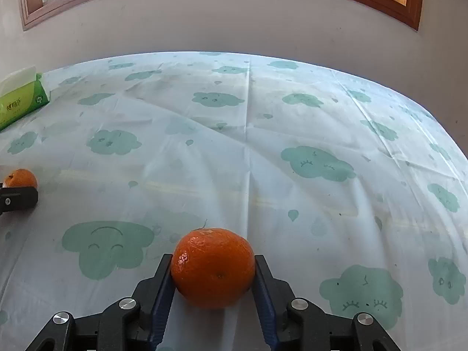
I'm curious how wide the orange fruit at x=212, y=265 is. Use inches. 1.5 inches.
